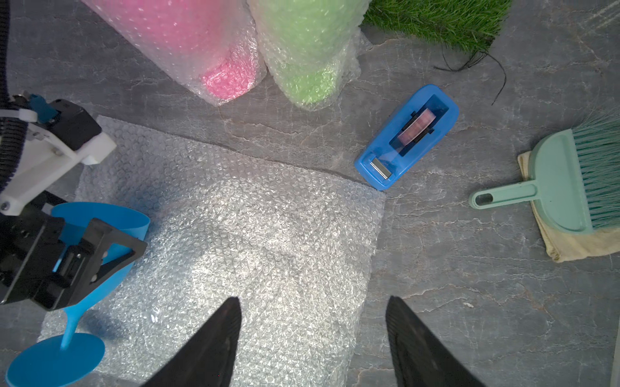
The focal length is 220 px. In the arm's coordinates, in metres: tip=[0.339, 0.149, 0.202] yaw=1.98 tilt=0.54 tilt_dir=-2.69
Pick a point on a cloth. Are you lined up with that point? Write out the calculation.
Cloth: at (567, 246)
Where the gripper would land: (316, 241)
Offset right in the image ≈ 0.306 m
Offset up in the image ≈ -0.001 m
Image right, in the arm's axes = (cos(yaw), sin(yaw)) = (cos(1.98), sin(1.98)) = (-0.398, 0.917)
Image up, in the arm's axes = (-sin(yaw), cos(yaw)) = (-0.917, -0.398)
Move = offset right × image right + offset up × image up = 0.306 × (-0.398, 0.917) + (-0.001) × (-0.917, -0.398) = (-0.121, 0.281) m
Target = tip + move = (0.339, 0.149) + (-0.121, 0.281) = (0.218, 0.430) m
Length of the move = √((-0.121)² + 0.281²) = 0.306 m
Lined up (within 0.02 m)? 0.306 ≥ 0.02, so no
